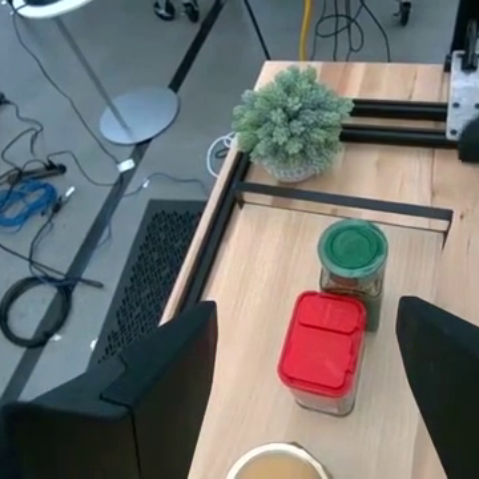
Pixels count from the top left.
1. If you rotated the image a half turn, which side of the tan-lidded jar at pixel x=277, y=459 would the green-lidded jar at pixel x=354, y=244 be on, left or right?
left
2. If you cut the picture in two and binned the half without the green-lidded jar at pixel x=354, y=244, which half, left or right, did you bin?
left
